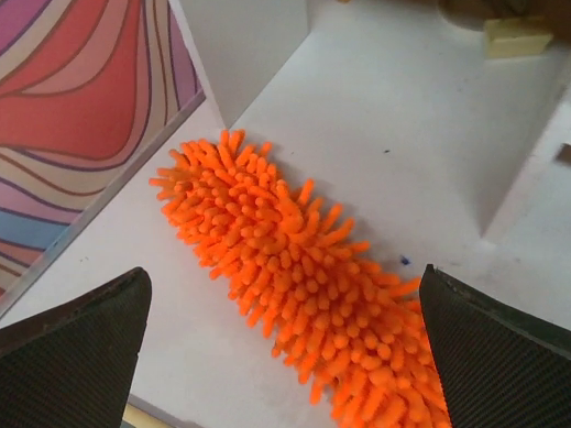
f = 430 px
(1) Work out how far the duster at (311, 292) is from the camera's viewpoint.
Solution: about 26.3 cm
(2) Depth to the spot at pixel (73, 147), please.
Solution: about 39.8 cm
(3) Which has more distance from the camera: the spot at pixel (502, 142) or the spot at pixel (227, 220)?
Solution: the spot at pixel (502, 142)
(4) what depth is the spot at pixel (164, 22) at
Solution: about 42.4 cm
